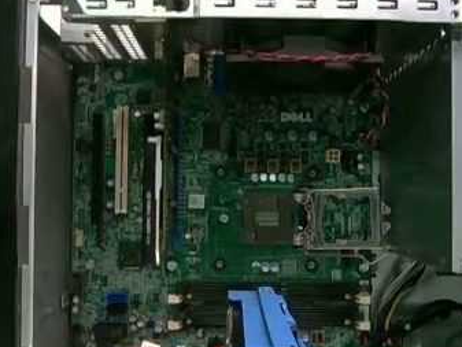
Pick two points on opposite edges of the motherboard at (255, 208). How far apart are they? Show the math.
True size: about 24.5 cm
Opposite edges: (75, 207), (382, 210)
Size in the image = sqrt((382 - 75)^2 + (210 - 207)^2) = 307 px
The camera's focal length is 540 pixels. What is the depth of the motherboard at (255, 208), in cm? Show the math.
Depth = focal length * true size / size in the image = 540 * 24.5 / 307 = 43.1 cm
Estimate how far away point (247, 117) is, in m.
0.446
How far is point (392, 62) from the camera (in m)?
0.403
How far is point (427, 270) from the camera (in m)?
0.453
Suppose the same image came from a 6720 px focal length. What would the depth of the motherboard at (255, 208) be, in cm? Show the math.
Depth = focal length * true size / size in the image = 6720 * 24.5 / 307 = 536.3 cm
